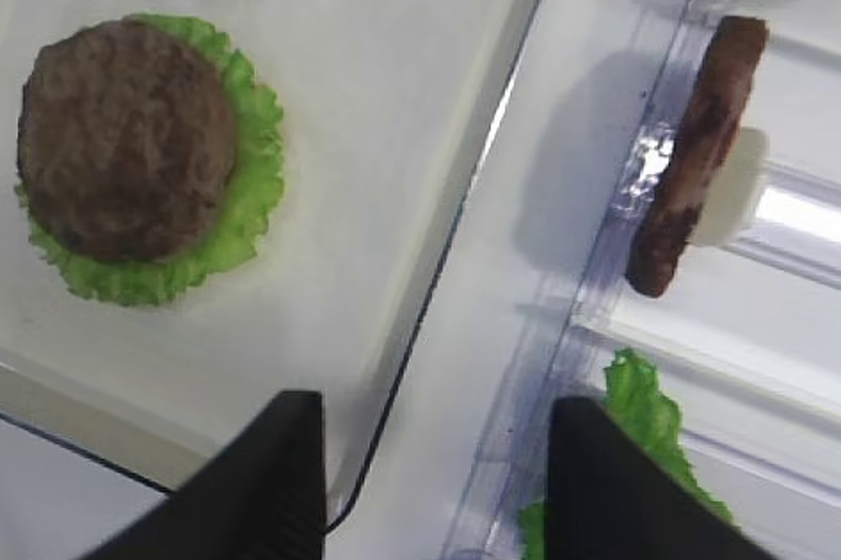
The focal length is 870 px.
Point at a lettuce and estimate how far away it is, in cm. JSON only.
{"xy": [128, 283], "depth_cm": 34.2}
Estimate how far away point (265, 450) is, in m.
0.097
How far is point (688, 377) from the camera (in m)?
0.328
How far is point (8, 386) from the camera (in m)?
0.373
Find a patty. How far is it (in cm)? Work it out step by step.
Position in the image: (128, 123)
Edge pixels: (127, 20), (127, 260)
Span in the image = 260 - 20 = 240 px
Physical span ≈ 8.9 cm
Distance from the camera = focal length · physical span / span in the image = 870 · 8.9 / 240 = 32.3 cm
